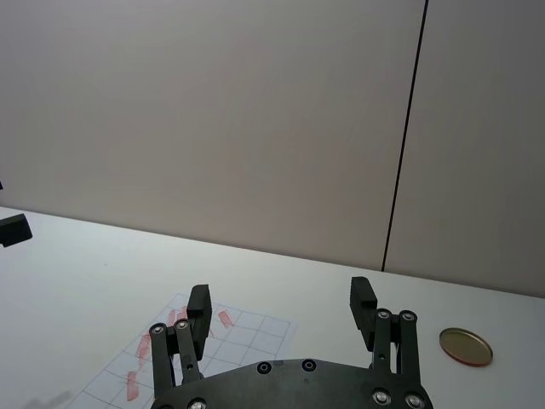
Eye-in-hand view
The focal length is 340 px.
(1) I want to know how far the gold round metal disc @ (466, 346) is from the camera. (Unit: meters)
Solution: I'd say 0.448 m.
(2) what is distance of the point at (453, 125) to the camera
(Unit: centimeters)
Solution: It's about 47.8 cm away.
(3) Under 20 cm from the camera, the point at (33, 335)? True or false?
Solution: False
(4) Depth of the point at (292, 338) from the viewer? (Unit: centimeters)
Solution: 46.7 cm or so.
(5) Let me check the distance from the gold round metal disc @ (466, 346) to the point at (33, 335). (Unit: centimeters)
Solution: About 60.4 cm, straight-line.
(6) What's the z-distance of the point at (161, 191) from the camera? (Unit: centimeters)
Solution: The depth is 68.4 cm.
